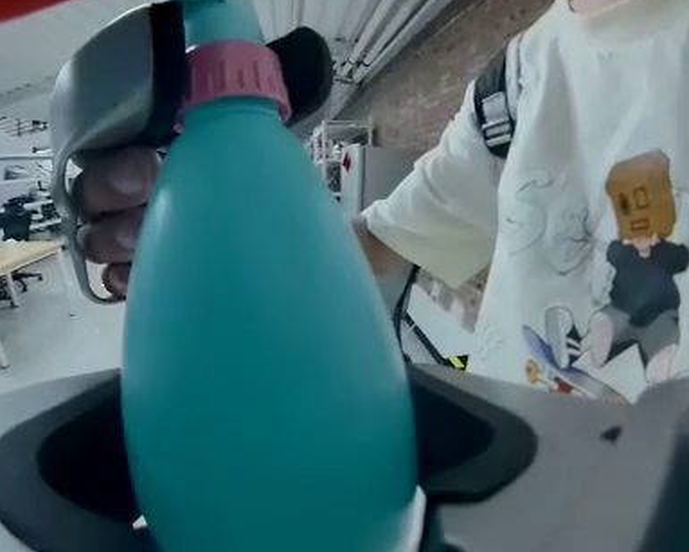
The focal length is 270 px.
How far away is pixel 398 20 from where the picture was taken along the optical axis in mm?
1758

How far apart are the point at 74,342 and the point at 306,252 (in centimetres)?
272.5

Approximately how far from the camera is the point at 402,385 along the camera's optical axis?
81mm

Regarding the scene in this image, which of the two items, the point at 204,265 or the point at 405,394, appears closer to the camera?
the point at 204,265

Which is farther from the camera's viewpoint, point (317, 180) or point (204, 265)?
point (317, 180)

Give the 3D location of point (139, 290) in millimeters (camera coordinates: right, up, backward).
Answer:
(-57, -6, -62)

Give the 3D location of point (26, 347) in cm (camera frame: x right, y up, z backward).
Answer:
(-252.6, -75.1, -126.6)

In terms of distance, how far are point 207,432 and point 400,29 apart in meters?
2.94

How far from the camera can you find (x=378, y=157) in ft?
6.79

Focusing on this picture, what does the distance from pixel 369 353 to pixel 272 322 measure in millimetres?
28

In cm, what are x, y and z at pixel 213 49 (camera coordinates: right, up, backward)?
(-4.1, 7.8, -6.5)

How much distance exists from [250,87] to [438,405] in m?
0.12

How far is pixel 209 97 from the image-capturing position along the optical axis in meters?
0.07

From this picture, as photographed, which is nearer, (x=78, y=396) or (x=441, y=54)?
(x=78, y=396)

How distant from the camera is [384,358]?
0.08 meters

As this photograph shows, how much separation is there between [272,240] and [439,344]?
7.857 feet

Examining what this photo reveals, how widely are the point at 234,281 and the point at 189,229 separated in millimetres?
20

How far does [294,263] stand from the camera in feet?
0.22

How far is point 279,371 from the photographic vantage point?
0.197ft

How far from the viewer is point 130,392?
0.192 ft

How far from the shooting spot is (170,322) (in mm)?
59
